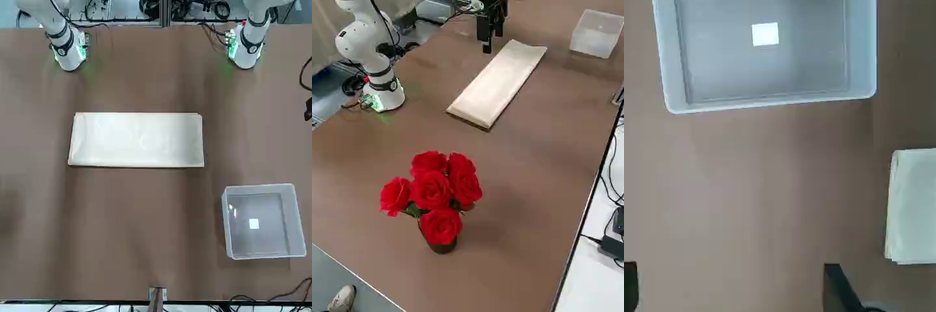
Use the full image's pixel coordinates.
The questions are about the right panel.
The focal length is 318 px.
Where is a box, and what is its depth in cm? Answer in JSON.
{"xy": [764, 37], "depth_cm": 55.9}
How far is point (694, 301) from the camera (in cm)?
65.5
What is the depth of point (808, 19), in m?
0.552
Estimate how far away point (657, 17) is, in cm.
46.5
